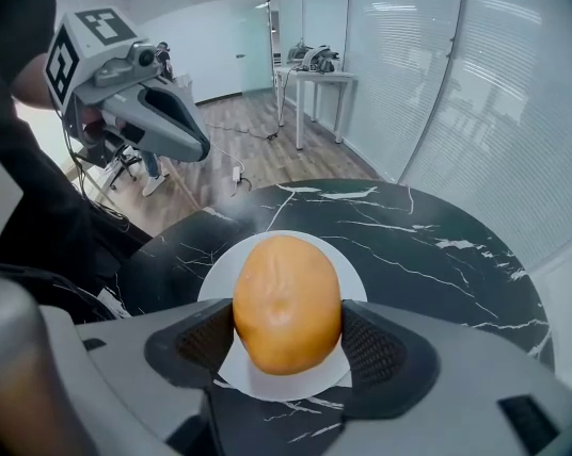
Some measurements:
By what amount is the surface at (279, 207) deeper than the surface at (190, 279), in centimeters? Return JSON. Answer: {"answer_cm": 5}
Estimate the distance from the camera to the round black marble table at (430, 249). I need it in centimeters. Return JSON. Answer: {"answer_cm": 16}
How far from the camera would you say the white plate at (349, 288) is, in centimeters? Return JSON. Answer: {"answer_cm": 14}
Which is closest to the camera between the surface at (239, 121) and the surface at (327, 172)? Return JSON. Answer: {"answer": "surface at (327, 172)"}
quick q: the surface at (253, 118) under 100 cm from the cam? Return JSON. Answer: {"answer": false}
